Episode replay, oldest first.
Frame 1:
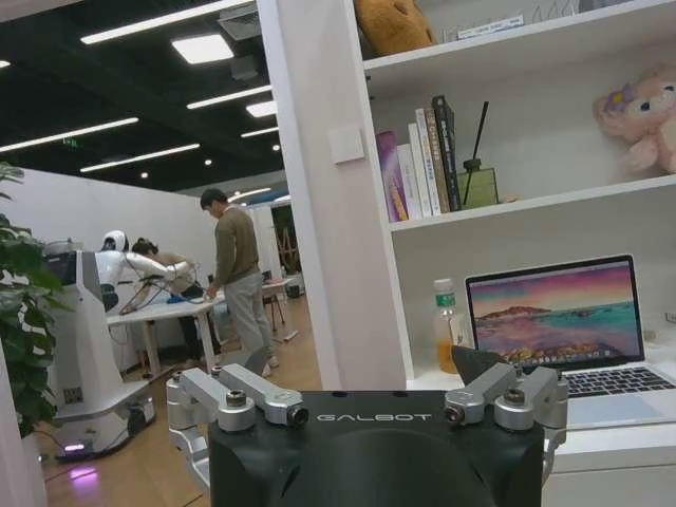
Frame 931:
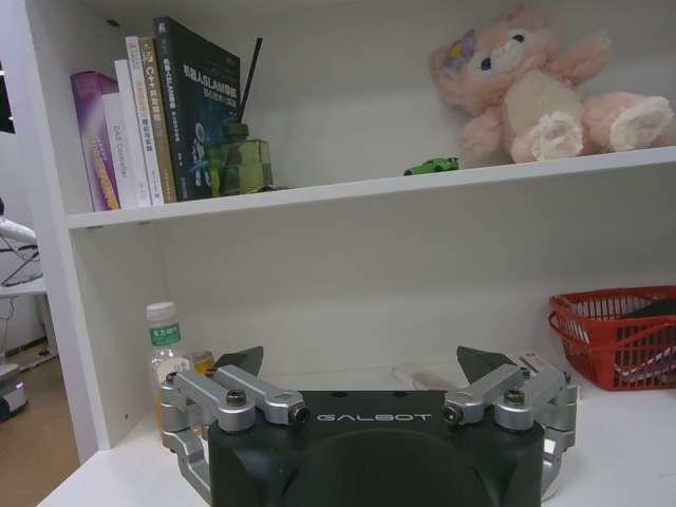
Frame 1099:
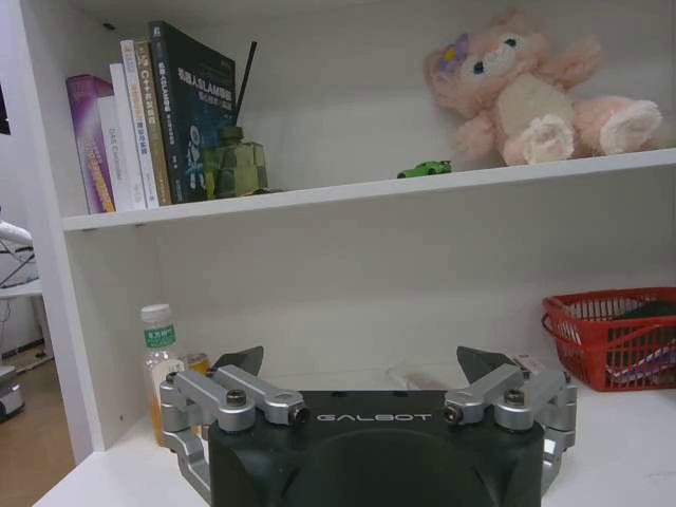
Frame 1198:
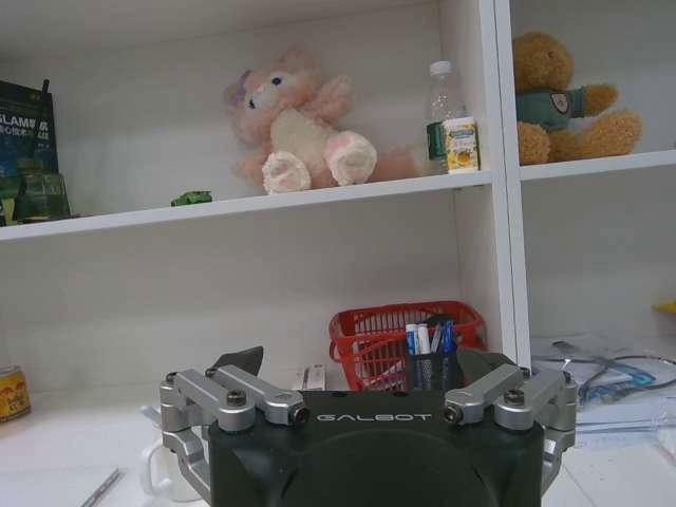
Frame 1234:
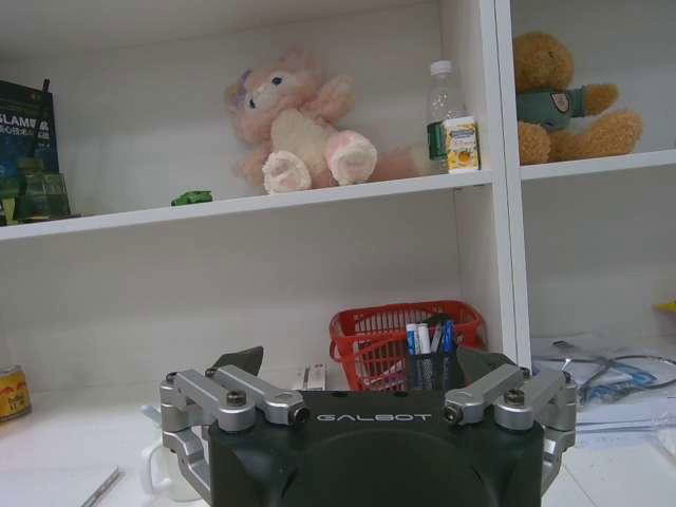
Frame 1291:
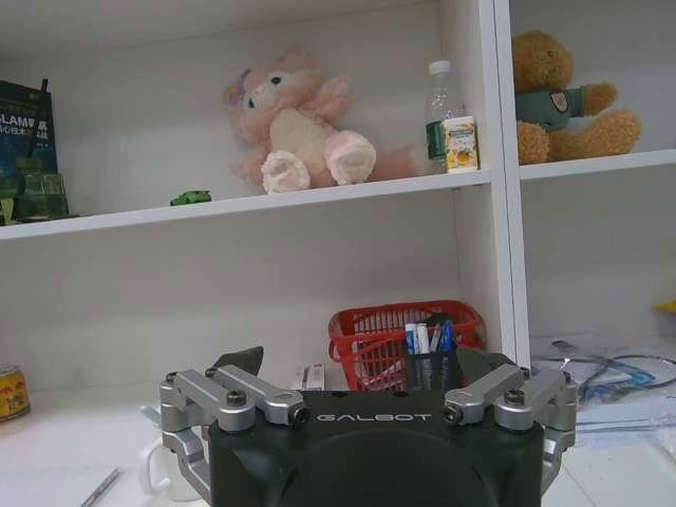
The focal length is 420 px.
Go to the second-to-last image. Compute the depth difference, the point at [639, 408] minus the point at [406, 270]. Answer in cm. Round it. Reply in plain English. That's about -27 centimetres.
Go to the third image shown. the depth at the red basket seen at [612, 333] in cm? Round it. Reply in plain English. It's about 60 centimetres away.
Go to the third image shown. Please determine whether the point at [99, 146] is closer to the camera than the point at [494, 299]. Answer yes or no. Yes
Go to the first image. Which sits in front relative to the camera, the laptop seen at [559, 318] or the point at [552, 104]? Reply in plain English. The laptop seen at [559, 318] is the nearer one.
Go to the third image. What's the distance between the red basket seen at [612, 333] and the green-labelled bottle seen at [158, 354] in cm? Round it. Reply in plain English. 66 centimetres or so.
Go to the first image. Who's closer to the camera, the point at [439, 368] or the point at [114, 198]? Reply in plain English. The point at [439, 368] is nearer the lens.
